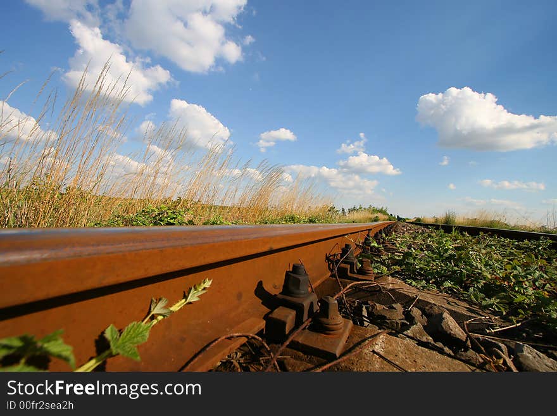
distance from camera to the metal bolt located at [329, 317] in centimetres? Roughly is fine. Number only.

55

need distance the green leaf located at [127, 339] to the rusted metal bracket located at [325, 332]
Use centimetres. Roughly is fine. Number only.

30

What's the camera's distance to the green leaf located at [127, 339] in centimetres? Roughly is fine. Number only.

35

